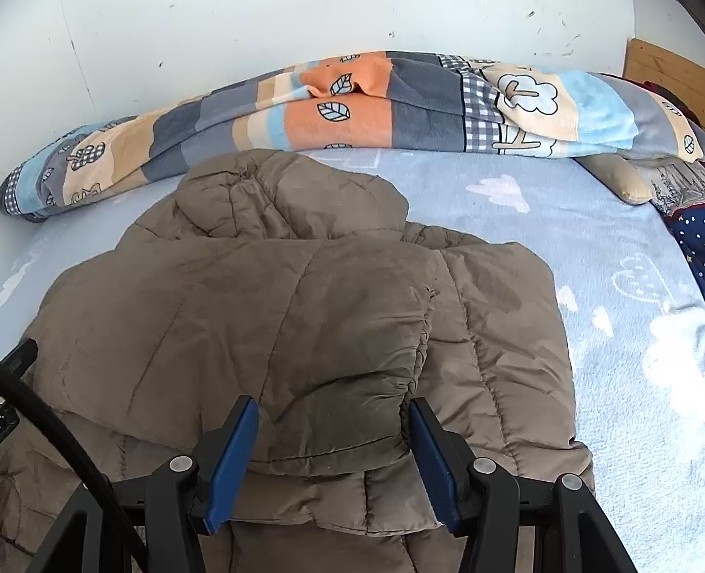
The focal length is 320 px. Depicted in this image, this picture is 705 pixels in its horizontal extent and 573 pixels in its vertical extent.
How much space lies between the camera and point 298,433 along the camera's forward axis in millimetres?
117

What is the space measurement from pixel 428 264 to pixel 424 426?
0.09 meters

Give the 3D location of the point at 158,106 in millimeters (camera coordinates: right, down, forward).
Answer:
(-653, -658, 816)

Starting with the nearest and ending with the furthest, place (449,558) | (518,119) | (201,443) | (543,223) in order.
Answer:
(201,443), (449,558), (543,223), (518,119)

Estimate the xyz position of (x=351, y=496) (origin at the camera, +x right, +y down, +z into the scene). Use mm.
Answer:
(1, 95, 120)

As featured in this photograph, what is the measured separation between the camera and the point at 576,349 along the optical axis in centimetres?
21.4

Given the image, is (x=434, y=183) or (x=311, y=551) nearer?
(x=311, y=551)

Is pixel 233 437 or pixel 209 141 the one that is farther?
pixel 209 141

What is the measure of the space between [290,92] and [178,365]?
50.2 centimetres

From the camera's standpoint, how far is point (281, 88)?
480mm

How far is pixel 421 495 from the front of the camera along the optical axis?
0.12m

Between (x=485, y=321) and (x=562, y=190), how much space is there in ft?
1.26

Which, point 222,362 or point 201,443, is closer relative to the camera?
point 201,443

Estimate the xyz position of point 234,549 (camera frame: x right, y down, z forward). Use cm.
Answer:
(-5.8, 13.2, 11.0)

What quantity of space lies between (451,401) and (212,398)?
118 millimetres

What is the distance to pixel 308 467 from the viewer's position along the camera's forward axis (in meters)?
0.11

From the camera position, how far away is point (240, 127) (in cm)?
46.9

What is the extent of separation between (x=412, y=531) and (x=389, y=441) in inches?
2.29

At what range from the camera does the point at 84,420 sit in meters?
0.14

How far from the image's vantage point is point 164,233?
274 millimetres

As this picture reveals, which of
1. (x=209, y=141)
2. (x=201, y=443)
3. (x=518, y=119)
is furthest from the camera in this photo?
(x=209, y=141)

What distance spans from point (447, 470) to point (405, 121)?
500 mm

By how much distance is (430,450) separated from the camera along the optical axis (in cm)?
8.4
